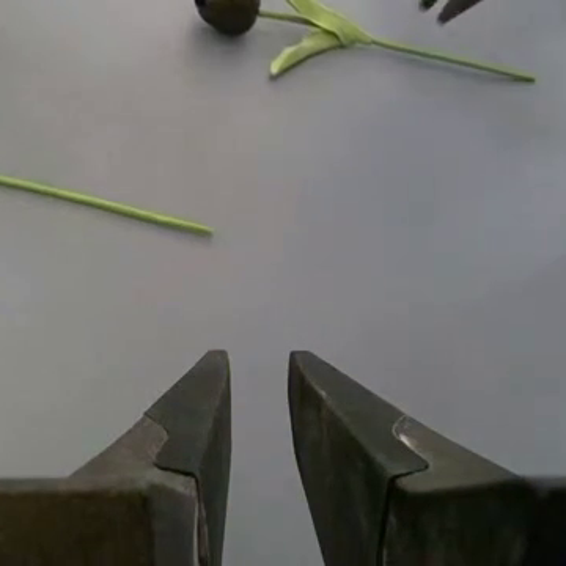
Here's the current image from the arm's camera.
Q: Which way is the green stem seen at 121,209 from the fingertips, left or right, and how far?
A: 6.1 centimetres left.
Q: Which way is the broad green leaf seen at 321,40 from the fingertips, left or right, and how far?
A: 7.4 centimetres right.
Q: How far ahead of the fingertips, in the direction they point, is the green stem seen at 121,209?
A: 18.4 centimetres.
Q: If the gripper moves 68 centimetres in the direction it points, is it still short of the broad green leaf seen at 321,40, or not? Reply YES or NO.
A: NO.
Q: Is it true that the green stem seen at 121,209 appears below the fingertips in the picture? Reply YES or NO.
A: NO.
